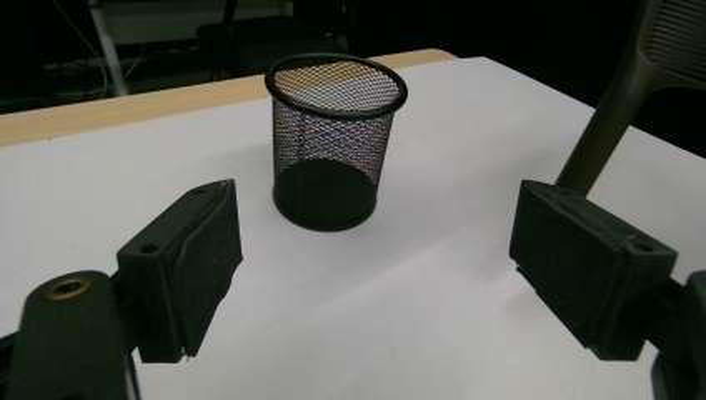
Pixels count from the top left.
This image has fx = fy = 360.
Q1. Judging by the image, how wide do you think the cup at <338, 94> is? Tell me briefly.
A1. Probably around 7.4 cm.

